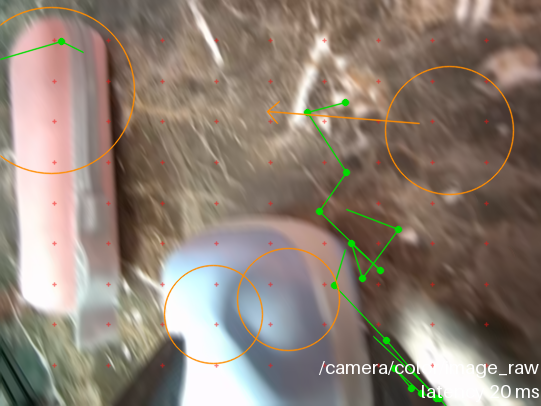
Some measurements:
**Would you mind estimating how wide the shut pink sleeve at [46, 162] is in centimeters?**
I'd say 6.7cm.

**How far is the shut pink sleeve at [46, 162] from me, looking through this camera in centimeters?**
Roughly 19.6cm.

